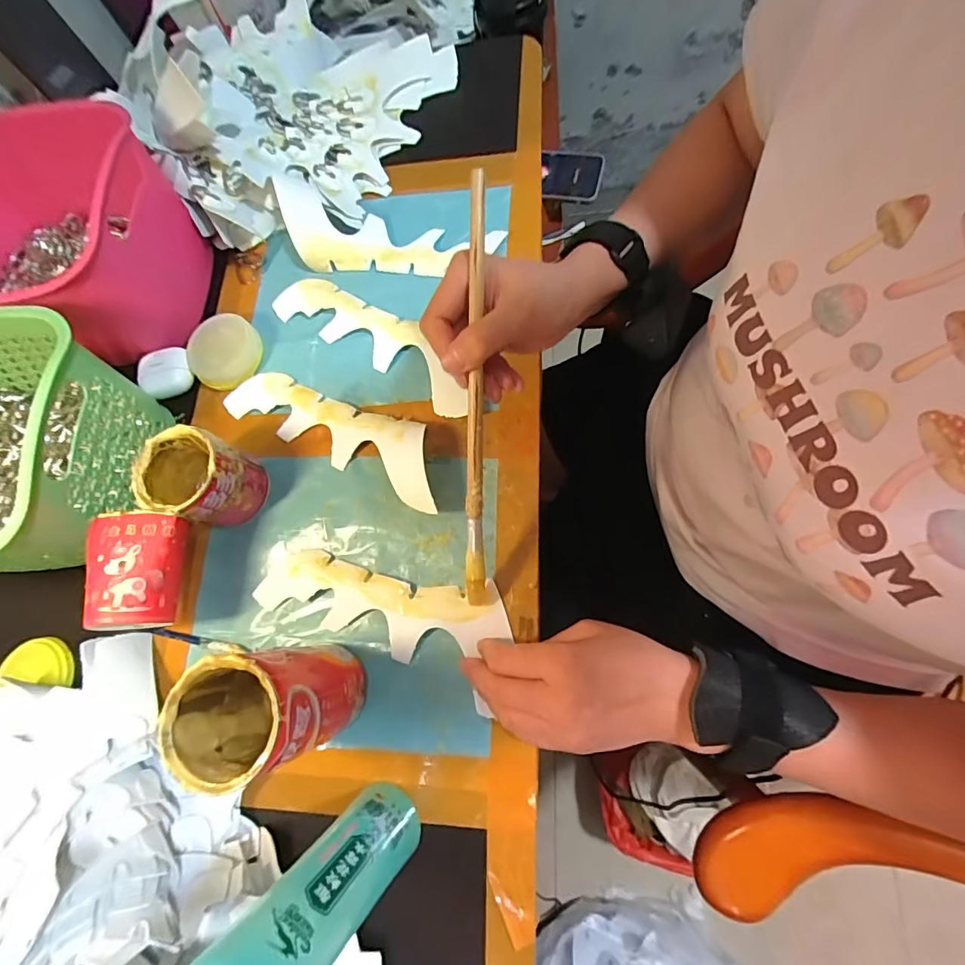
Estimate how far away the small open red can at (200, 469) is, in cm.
37.9
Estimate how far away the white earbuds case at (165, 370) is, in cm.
44.6
